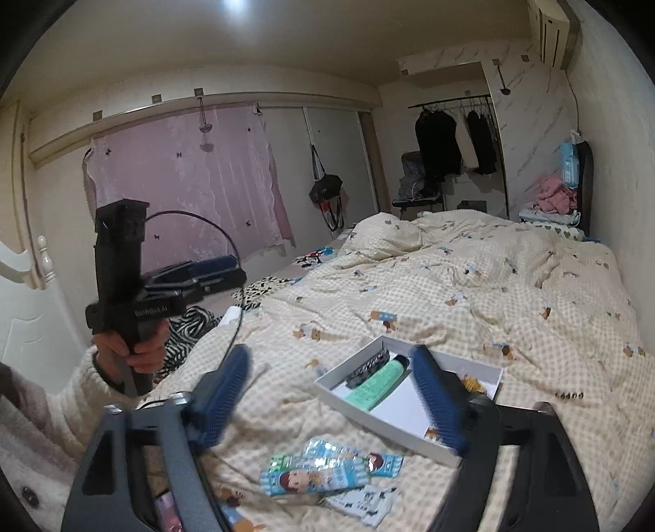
The distance from the camera to the surface at x=464, y=136 is 1.7 m.
The range from the camera to the box at x=450, y=357 is 0.4 m.
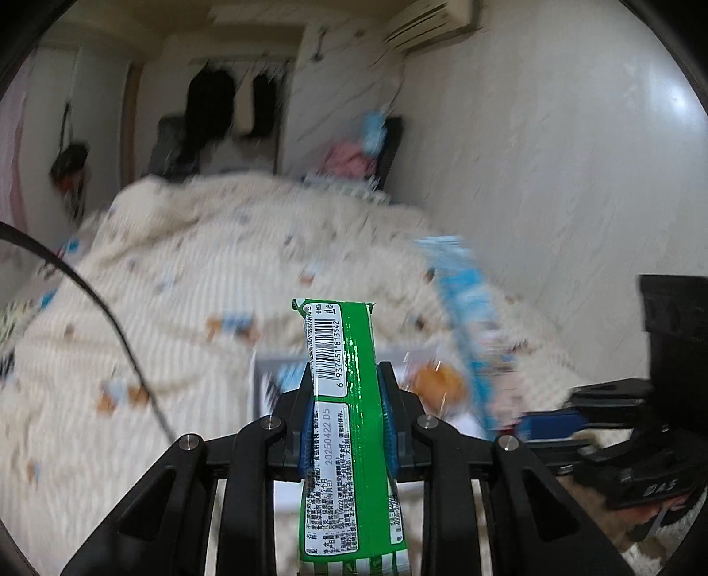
The distance from the camera to the green candy packet at x=350, y=355 is 0.1 m.
The range from the camera to the surface at x=453, y=410 is 0.3 m.
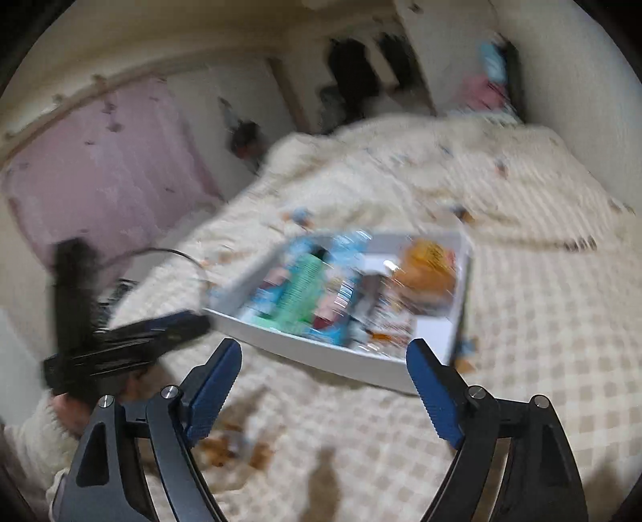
The distance from the camera to the surface at x=447, y=135 is 0.7 m.
The range from the camera to the surface at x=429, y=134 is 0.7 m.
